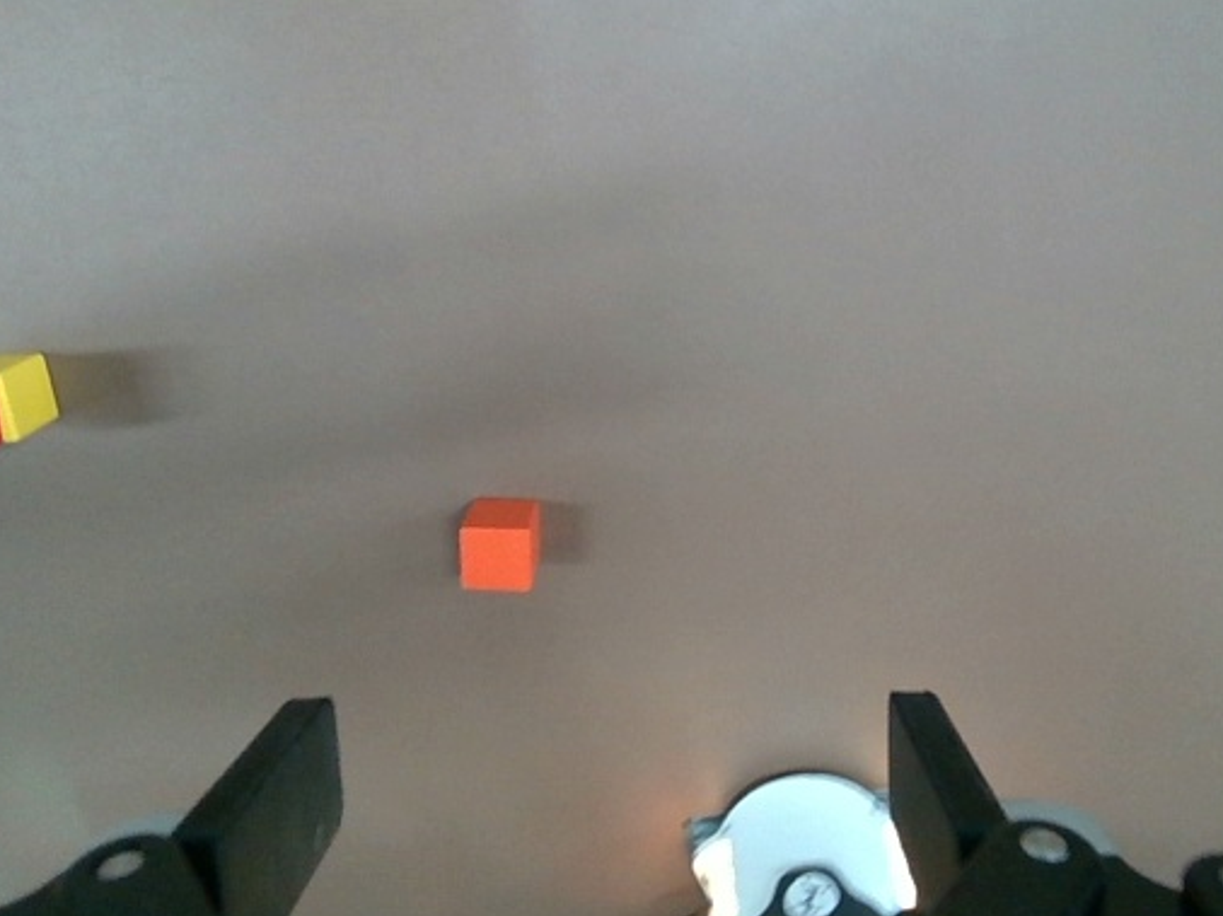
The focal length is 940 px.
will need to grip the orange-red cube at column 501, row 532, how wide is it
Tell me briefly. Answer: Looks like 5.6 centimetres.
